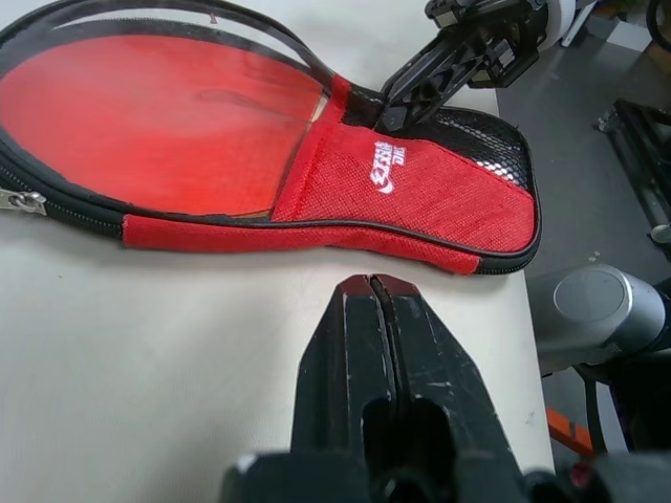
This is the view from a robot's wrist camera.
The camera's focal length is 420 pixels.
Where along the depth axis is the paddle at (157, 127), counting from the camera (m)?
0.184 meters or so.
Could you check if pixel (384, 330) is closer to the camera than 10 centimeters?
Yes
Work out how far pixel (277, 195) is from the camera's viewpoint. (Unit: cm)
17.7 centimeters, roughly.
